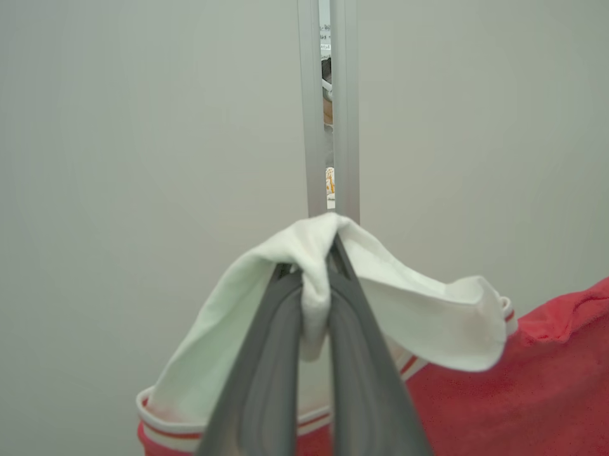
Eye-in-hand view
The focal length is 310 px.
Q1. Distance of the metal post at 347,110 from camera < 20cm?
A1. no

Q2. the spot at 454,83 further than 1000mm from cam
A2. no

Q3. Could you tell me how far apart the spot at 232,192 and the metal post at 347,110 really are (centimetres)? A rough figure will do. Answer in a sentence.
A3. The distance from the spot at 232,192 to the metal post at 347,110 is 20cm.

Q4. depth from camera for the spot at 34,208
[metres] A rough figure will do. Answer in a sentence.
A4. In camera coordinates, the spot at 34,208 has a depth of 0.37m.

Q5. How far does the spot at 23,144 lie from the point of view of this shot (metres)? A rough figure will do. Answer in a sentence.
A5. The distance from the camera to the spot at 23,144 is 0.35m.

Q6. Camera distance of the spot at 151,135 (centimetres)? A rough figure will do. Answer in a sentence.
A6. Measured from the camera, the spot at 151,135 is 39cm away.

